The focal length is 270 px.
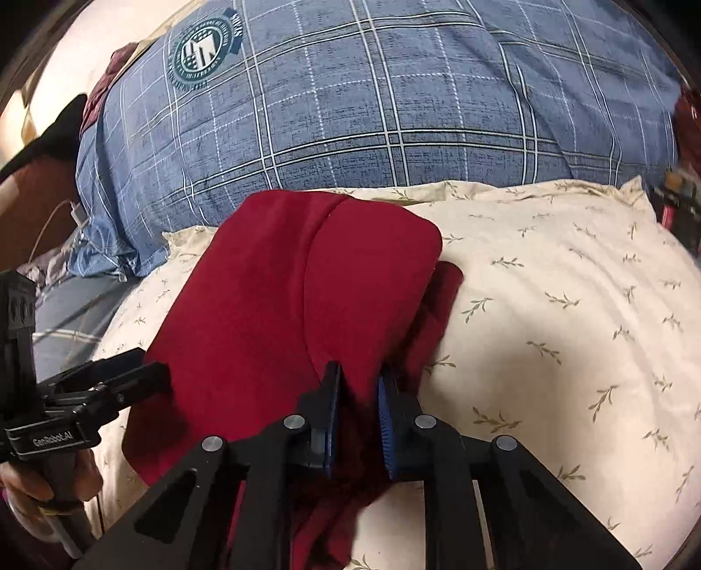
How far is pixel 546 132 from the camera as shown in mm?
198

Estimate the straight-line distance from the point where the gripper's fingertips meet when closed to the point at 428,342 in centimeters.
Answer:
4.4

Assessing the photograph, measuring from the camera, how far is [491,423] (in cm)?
11.5

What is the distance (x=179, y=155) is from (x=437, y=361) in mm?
444

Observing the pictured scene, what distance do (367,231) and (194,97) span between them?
373mm

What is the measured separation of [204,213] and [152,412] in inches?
12.88

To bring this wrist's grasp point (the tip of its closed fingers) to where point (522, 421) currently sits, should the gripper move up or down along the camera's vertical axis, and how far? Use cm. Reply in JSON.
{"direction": "down", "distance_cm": 2.9}

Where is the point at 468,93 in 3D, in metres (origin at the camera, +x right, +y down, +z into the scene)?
(0.122, -0.219, 0.208)

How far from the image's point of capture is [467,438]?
0.070m

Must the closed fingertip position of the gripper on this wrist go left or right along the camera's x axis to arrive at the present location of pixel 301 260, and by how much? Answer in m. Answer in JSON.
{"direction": "left", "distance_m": 0.035}

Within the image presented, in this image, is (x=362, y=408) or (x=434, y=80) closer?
(x=362, y=408)

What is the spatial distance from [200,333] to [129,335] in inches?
9.47

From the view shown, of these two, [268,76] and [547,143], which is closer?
[547,143]

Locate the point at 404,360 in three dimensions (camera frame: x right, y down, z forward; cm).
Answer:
(2.4, 3.1, 12.7)

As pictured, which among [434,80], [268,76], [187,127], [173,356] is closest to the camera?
[173,356]

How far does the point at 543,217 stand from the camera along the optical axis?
0.209 metres

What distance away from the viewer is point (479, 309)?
16.4cm

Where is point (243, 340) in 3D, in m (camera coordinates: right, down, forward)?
(-0.064, 0.025, 0.142)

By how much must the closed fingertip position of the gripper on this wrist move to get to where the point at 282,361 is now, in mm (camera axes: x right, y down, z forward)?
(-39, -2, 5)

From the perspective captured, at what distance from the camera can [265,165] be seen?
0.993ft

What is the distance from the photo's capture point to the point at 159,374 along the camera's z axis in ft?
0.422

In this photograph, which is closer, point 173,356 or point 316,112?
point 173,356

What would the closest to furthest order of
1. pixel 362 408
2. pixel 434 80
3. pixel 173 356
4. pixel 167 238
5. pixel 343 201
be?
pixel 362 408 → pixel 173 356 → pixel 343 201 → pixel 434 80 → pixel 167 238

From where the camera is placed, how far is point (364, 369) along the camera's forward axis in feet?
0.364

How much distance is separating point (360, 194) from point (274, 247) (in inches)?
5.90

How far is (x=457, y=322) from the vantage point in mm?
163

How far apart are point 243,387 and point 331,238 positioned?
10.2 cm
